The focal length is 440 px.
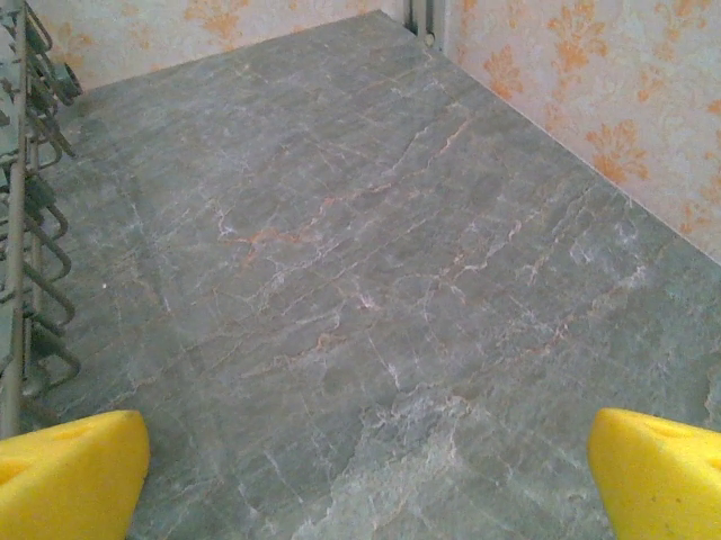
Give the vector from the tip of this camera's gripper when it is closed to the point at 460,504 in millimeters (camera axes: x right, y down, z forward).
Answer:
(35, 54, 70)

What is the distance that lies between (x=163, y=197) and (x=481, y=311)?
0.215m

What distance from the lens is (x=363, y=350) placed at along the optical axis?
207 mm

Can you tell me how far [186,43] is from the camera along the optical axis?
41.1 cm

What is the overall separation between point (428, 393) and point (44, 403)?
0.578ft

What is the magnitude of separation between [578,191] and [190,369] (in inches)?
9.34

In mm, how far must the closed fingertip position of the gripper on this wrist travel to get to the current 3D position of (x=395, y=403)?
100

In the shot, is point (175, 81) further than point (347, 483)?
Yes

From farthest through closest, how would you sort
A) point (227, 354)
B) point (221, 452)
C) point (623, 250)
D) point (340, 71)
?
point (340, 71) → point (623, 250) → point (227, 354) → point (221, 452)

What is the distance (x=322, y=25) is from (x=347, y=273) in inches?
12.87

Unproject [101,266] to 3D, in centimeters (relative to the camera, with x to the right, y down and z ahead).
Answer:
(-15.4, 0.0, 25.5)

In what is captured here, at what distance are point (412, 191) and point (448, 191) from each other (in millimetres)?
22

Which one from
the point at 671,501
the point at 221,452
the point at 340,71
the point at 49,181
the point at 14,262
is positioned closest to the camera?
the point at 671,501

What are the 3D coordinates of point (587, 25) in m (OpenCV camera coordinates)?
(0.157, -0.170, 0.308)

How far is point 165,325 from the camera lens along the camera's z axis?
22.4 cm

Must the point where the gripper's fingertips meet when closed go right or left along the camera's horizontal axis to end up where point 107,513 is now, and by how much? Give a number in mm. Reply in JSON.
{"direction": "left", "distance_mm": 48}

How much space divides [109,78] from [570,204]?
405 mm

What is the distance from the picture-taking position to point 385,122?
32.5cm

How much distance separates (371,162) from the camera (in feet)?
0.970

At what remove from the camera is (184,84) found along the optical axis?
1.273 ft

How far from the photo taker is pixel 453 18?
0.445m

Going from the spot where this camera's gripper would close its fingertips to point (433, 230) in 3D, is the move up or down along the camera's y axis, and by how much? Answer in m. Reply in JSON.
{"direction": "up", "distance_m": 0.056}

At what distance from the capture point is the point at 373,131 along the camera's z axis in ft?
1.048

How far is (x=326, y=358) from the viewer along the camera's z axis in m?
0.206

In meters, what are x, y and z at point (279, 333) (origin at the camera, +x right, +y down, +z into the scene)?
(-0.042, 0.033, 0.216)

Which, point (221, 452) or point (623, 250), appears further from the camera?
point (623, 250)

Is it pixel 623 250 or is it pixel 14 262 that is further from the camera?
pixel 623 250
